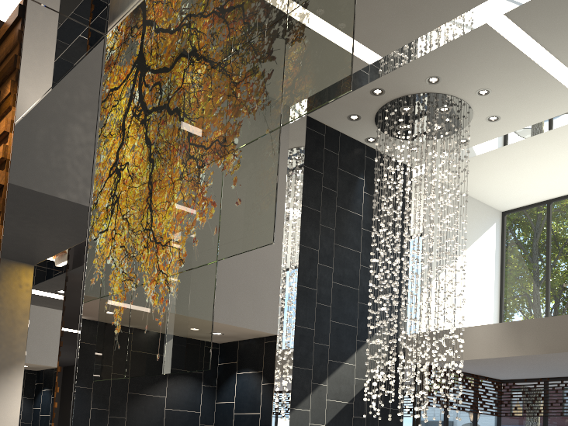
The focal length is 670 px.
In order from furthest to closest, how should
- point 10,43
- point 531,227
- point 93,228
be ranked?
point 531,227
point 93,228
point 10,43

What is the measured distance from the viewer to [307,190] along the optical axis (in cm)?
961

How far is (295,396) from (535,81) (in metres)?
4.86

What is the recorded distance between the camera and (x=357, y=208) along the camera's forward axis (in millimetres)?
10224

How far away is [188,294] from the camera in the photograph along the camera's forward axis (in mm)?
3616

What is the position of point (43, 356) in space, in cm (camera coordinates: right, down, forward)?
(-84, 49, 227)

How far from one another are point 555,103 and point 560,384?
15.1 feet

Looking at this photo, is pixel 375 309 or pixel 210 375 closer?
pixel 210 375

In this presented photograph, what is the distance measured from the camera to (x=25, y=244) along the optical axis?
2338mm

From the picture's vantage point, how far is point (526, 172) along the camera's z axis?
37.0 ft

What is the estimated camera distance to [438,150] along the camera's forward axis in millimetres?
10701

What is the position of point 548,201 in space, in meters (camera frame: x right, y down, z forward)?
(4.61, -0.16, 12.23)

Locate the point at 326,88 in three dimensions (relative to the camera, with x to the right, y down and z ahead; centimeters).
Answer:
(18, -52, 317)

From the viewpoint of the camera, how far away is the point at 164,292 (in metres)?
3.83

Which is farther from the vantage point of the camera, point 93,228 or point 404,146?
point 404,146

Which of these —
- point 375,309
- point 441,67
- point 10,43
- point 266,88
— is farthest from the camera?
point 375,309

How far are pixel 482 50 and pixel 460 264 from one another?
4338 mm

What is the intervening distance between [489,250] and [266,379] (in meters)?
5.66

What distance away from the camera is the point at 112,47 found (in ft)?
17.1

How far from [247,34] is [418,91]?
577 cm

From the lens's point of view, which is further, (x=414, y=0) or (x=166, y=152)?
(x=414, y=0)

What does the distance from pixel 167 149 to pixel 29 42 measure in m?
1.67

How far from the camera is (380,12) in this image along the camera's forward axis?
7.84 metres
